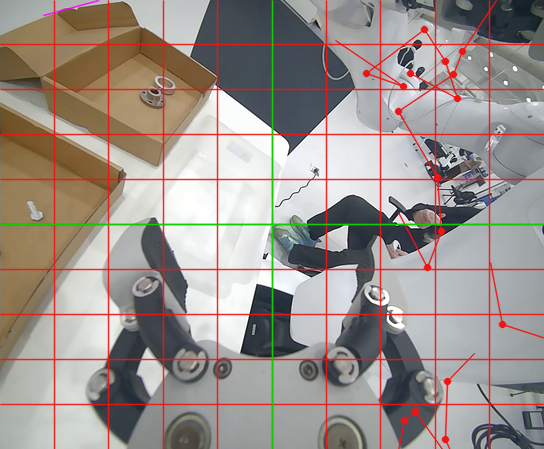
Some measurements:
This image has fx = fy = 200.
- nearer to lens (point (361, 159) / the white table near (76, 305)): The white table near (76, 305).
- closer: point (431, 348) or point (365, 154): Point (431, 348).
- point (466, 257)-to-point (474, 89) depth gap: 442.7 cm.
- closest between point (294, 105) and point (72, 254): Point (72, 254).
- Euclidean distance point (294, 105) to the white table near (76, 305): 119.6 cm.
